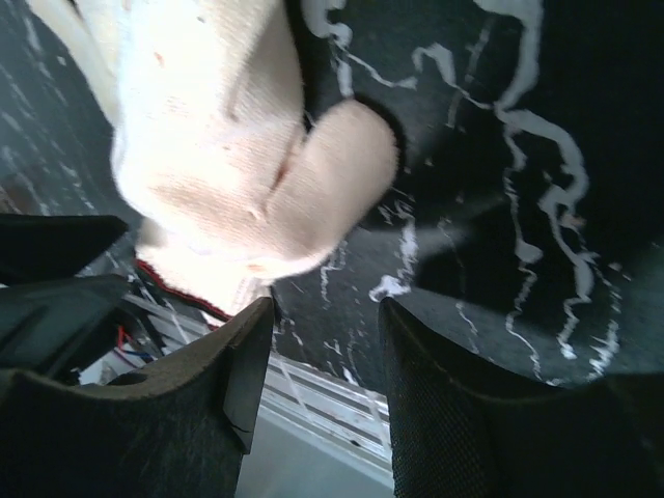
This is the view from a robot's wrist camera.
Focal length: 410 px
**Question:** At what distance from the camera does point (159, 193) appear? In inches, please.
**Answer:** 6 inches

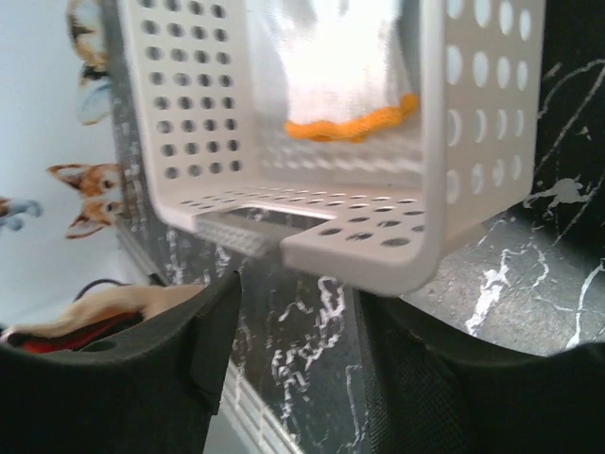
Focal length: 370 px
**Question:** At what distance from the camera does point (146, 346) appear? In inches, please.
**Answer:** 3 inches

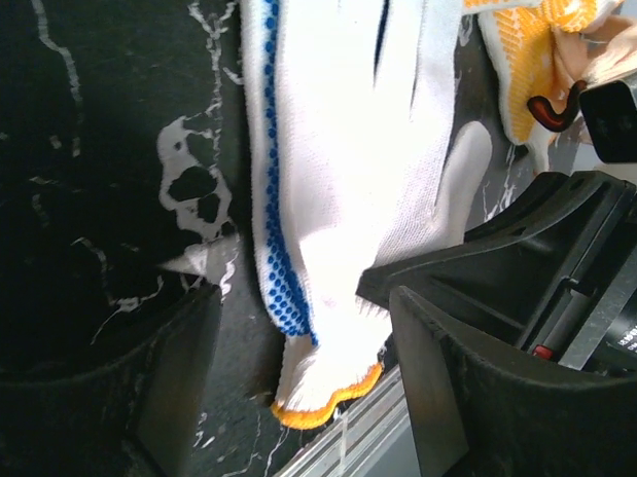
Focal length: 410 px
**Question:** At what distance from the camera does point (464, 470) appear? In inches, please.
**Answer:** 3 inches

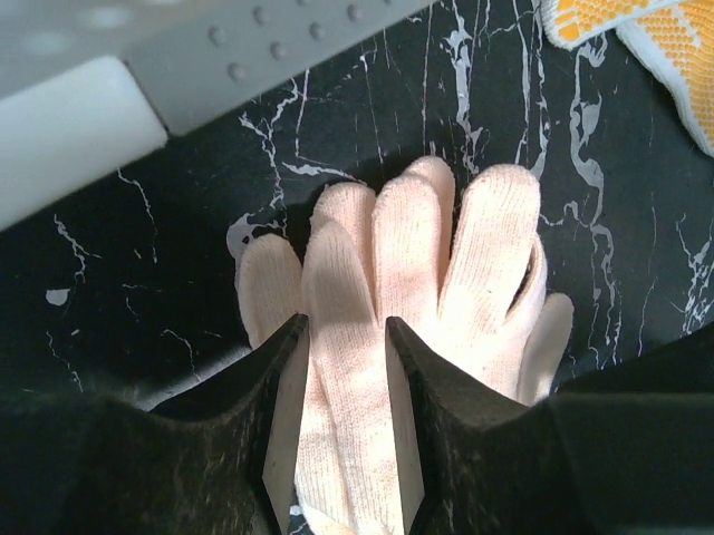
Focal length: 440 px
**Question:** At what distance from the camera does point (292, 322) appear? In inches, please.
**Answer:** 5 inches

